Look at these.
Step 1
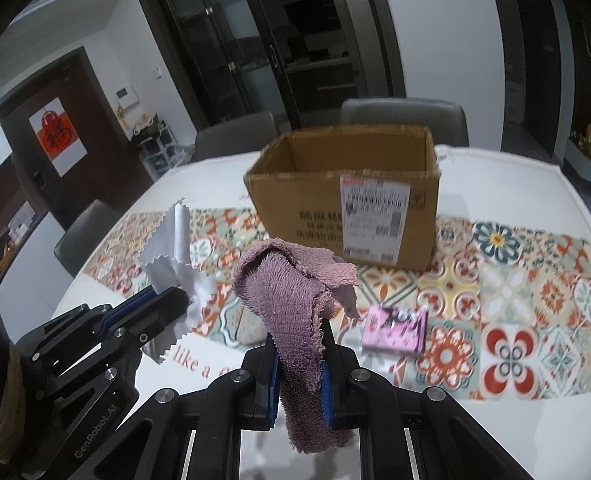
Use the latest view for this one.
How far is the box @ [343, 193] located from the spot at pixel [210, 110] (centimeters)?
192.9 cm or so.

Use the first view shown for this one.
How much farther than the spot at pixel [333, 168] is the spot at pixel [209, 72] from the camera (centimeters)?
Approximately 107.5 cm.

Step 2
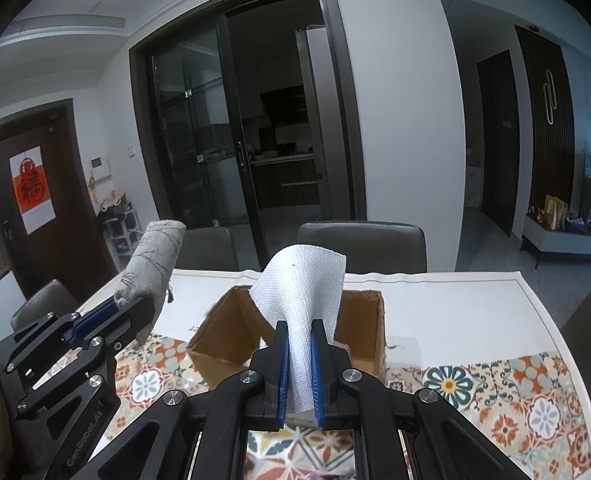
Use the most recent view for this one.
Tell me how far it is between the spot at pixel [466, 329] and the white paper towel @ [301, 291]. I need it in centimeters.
My estimate is 44.8 cm.

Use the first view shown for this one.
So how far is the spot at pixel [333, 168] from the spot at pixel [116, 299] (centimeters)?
approx 53.9 cm

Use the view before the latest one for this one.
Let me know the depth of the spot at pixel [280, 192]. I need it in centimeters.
Maybe 29.5 cm.

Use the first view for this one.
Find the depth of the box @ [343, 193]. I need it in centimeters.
Somewhere near 26.2 cm.

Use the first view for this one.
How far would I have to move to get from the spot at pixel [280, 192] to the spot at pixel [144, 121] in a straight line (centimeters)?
Around 217.3 cm, point to point.

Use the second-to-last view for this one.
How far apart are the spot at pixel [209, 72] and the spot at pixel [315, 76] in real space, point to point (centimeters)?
Roughly 186.0 cm in a straight line.

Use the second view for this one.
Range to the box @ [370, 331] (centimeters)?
Looks like 34.5 cm.

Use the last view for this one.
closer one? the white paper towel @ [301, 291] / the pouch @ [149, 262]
The white paper towel sits closer.

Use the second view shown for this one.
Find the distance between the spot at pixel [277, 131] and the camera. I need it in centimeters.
It's about 346.5 cm away.

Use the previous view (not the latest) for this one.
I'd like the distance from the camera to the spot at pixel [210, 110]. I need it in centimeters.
That's 173.8 cm.

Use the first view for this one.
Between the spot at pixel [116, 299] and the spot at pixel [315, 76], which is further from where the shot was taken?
The spot at pixel [315, 76] is the farther one.

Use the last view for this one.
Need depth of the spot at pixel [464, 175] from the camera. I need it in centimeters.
110.8 cm.

